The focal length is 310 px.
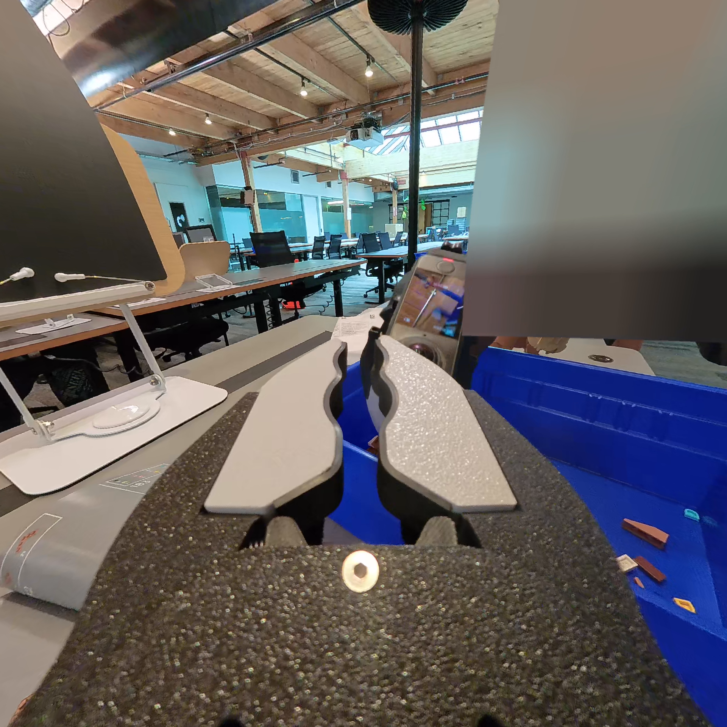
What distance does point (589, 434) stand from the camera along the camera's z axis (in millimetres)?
282

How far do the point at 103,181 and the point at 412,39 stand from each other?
60.02 inches

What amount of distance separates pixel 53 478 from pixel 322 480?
397 mm

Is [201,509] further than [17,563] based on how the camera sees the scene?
No

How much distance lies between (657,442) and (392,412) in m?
0.292

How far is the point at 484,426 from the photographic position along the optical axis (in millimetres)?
82

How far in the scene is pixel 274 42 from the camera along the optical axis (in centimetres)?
374.7

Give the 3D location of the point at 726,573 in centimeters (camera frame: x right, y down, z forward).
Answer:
(22.6, 13.0, 19.0)

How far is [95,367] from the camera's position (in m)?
1.368

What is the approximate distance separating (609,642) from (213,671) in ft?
0.184

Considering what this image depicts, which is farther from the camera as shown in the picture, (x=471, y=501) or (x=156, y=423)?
(x=156, y=423)

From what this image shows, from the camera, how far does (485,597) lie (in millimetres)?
47

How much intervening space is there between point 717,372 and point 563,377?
2.993 metres

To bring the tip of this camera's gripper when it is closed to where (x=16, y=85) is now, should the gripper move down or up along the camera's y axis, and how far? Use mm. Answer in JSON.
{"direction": "up", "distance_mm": 317}

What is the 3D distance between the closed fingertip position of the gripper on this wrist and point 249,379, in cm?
41.6

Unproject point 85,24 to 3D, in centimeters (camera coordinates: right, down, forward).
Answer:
(-239.2, -291.6, 262.3)

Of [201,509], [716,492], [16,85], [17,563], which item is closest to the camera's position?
[201,509]

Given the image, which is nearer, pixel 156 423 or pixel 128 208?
pixel 156 423

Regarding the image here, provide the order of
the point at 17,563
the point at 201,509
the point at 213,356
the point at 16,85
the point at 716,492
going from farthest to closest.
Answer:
the point at 213,356 → the point at 16,85 → the point at 716,492 → the point at 17,563 → the point at 201,509

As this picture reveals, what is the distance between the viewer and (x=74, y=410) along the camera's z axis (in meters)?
0.436

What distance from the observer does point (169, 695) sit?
3.8cm

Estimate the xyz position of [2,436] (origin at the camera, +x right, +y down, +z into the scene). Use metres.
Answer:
(-0.460, 0.093, 0.388)

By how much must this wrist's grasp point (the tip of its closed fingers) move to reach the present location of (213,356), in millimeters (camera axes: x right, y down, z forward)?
(-305, -4, 476)

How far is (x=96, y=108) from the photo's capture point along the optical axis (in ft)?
15.578

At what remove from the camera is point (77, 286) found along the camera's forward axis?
1.244ft

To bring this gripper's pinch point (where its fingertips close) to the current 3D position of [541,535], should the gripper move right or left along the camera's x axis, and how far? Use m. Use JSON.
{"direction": "right", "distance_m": 0.035}

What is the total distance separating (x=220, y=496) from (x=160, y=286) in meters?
0.507
